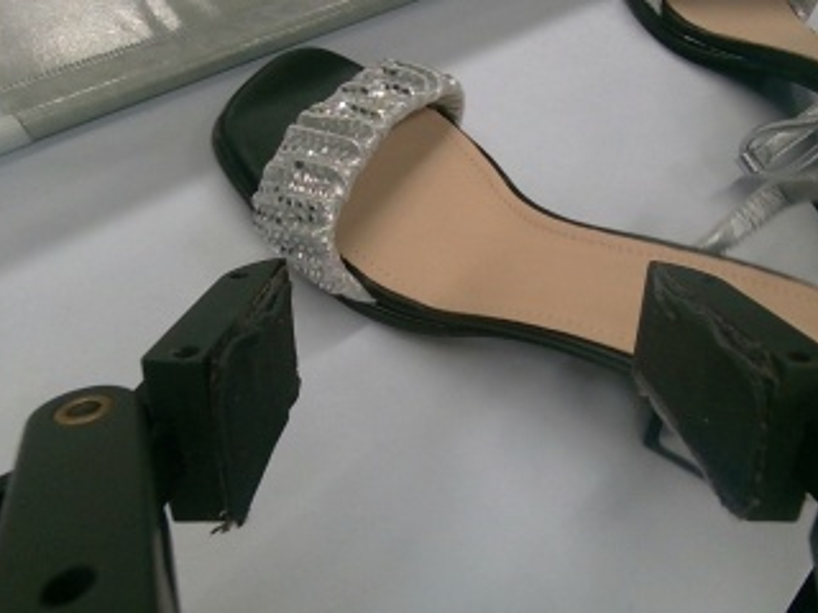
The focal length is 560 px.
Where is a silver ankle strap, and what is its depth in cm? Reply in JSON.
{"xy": [336, 134], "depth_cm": 17.2}
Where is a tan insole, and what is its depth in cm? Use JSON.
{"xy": [446, 236], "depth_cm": 18.9}
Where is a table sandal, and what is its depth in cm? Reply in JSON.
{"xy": [392, 213], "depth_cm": 19.0}
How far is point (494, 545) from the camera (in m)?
0.160
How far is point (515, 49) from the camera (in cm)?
27.4
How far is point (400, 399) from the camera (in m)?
0.176
